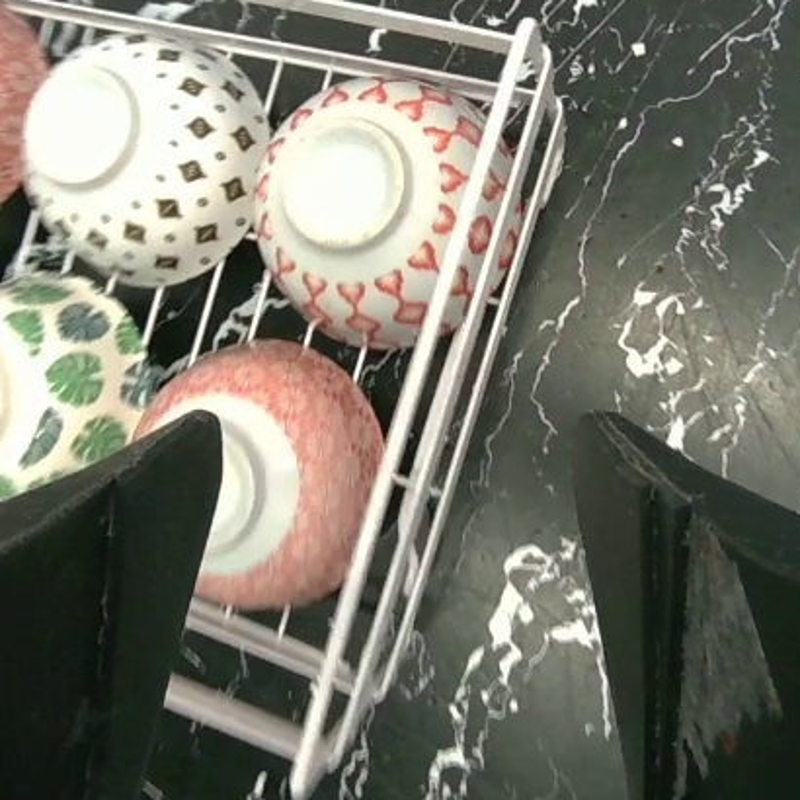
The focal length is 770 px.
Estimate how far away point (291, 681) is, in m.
0.38
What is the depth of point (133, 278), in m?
0.35
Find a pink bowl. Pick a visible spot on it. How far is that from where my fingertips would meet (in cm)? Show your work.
Where the fingertips would meet: at (396, 425), depth: about 14.9 cm
Pink bowl: at (305, 443), depth: about 29.4 cm
Forward = object depth - fingertip depth = 29.4 - 14.9 = 14.5 cm
Right of the fingertips: about -4.3 cm
Down from the fingertips: about 2.3 cm
Distance = sqrt(forward^2 + right^2 + down^2) = sqrt(14.5^2 + (-4.3)^2 + 2.3^2) = 15.3 cm
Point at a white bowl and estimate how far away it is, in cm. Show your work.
Position in the image: (145, 125)
Opposite edges: (115, 273), (166, 40)
Apparent size = sqrt((166 - 115)^2 + (273 - 40)^2) = 239 px
True size: about 10.2 cm
Depth = focal length * true size / apparent size = 770 * 10.2 / 239 = 32.9 cm
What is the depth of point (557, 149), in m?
0.36
